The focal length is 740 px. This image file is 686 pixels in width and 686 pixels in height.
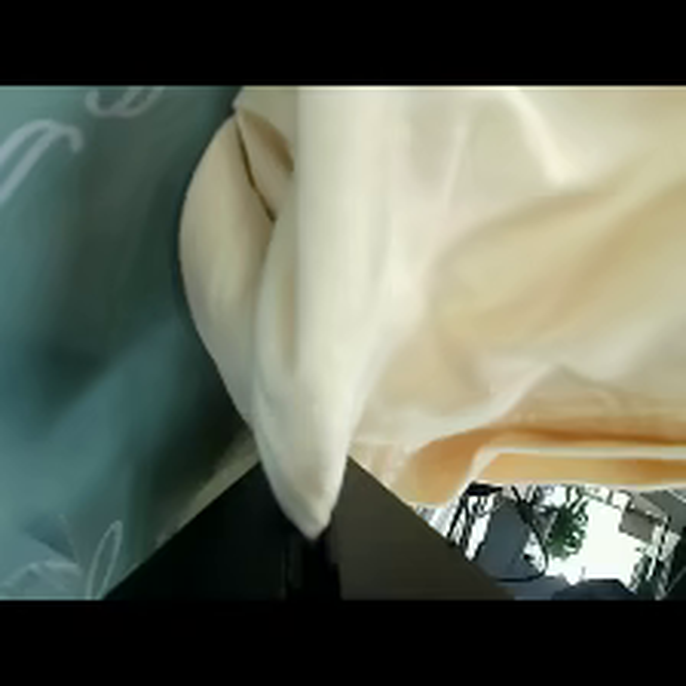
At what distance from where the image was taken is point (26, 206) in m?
0.122

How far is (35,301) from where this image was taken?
0.430ft
